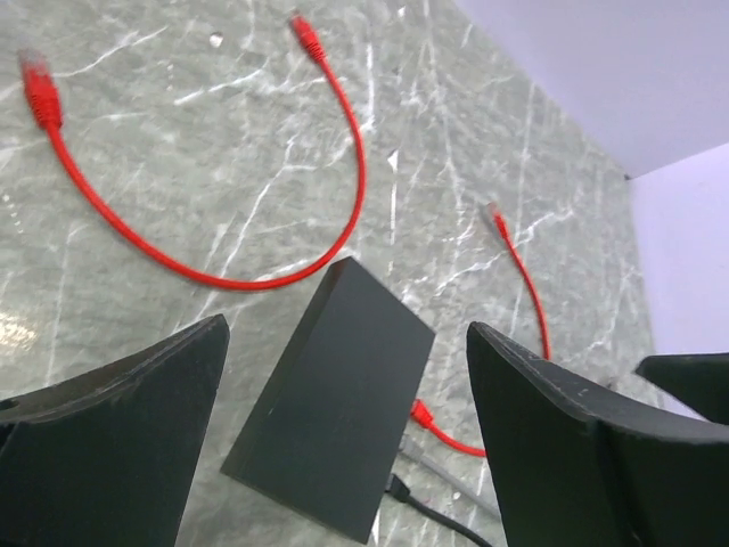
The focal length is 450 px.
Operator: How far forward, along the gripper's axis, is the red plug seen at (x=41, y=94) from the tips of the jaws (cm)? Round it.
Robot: 14 cm more.
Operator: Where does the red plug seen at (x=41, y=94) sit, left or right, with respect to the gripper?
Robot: Going by the photo, left.
